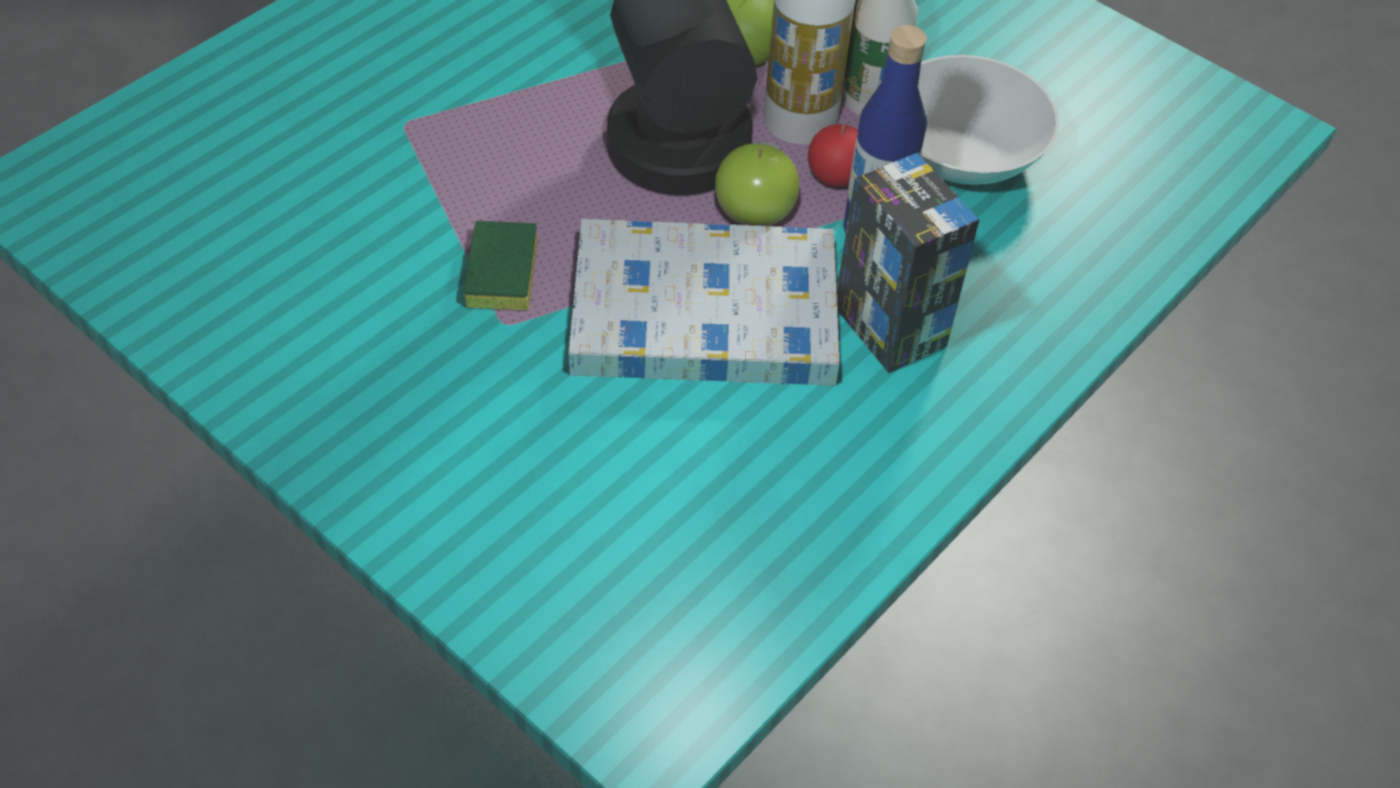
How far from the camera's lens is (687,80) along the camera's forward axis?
54.72 inches

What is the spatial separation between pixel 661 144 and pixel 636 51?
11.3cm

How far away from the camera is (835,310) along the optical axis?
137.0cm

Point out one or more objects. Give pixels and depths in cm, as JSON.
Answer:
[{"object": "book", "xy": [705, 303], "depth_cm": 137.0}, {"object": "box", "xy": [904, 261], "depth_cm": 126.3}]

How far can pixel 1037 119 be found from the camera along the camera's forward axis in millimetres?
1530

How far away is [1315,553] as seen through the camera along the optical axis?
2.305 m

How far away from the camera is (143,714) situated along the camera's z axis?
81.91 inches

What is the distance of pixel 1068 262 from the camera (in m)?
1.459

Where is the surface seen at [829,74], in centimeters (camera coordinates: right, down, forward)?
(12.4, -30.7, 147.9)

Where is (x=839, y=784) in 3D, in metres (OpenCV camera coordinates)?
(0.186, 0.522, 2.055)

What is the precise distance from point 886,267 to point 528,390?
0.327m

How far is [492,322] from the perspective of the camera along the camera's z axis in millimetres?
1389

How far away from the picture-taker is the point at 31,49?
2.887 m

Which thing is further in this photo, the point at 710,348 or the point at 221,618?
the point at 221,618

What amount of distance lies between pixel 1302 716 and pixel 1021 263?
1.039m

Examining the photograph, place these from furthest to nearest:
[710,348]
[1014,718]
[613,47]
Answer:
[1014,718] > [613,47] > [710,348]

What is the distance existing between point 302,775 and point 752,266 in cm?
105.8

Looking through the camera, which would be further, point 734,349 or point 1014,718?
point 1014,718
